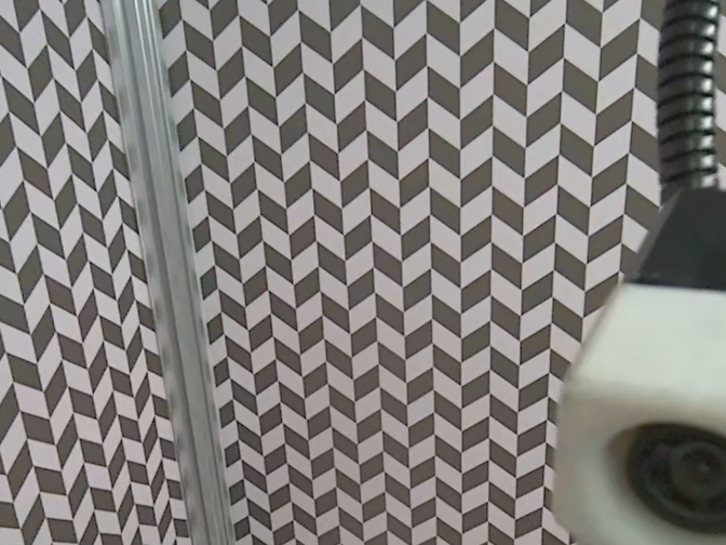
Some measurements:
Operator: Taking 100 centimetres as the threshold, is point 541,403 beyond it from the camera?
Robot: no
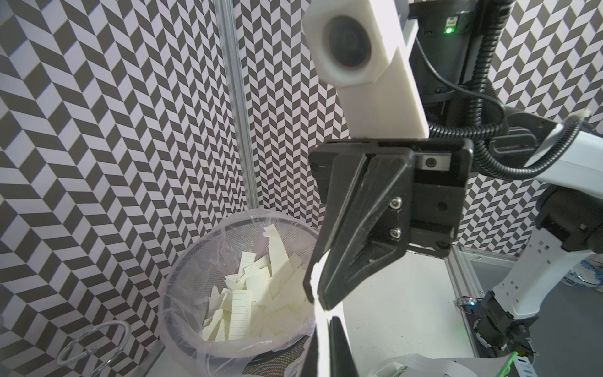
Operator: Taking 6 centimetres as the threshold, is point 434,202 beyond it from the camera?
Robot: yes
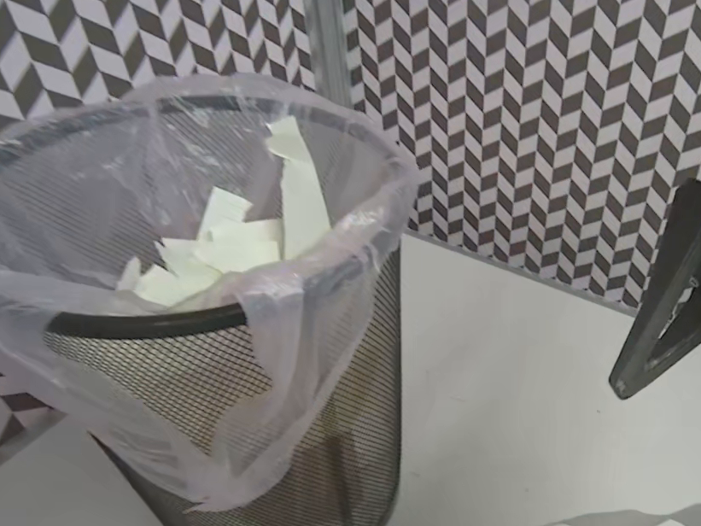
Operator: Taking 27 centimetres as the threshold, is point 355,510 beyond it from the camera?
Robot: yes
